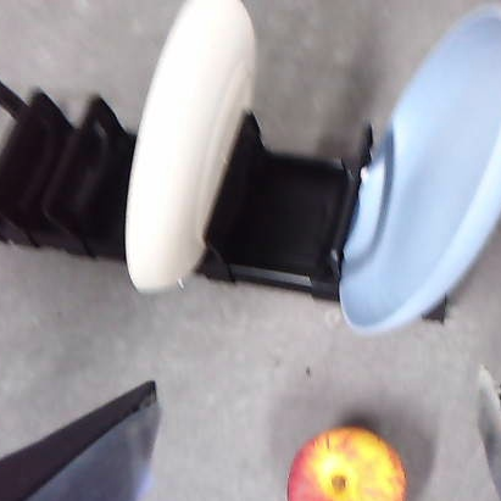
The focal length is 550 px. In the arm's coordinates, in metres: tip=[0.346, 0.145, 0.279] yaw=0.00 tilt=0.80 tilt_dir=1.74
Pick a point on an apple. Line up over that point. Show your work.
Apple: pixel (346, 484)
Spot straight below the gripper: (377, 474)
Gap right in the picture ≈ -0.017 m
Gap up in the picture ≈ -0.005 m
Picture right, in the arm's axes = (cos(yaw), sin(yaw)) = (cos(0.00), sin(0.00)) = (1.000, 0.000)
Picture up, in the arm's axes = (-sin(yaw), cos(yaw)) = (0.000, 1.000)
Move = gap right · picture right + gap up · picture up = -0.017 · (1.000, 0.000) + (-0.005) · (0.000, 1.000) = (-0.017, -0.005) m
New position = tip + move = (0.346, 0.145) + (-0.017, -0.005) = (0.329, 0.140) m
Length of the move = √((-0.017)² + (-0.005)²) = 0.018 m
Already lined up (within 0.02 m)? 0.018 < 0.02, so yes
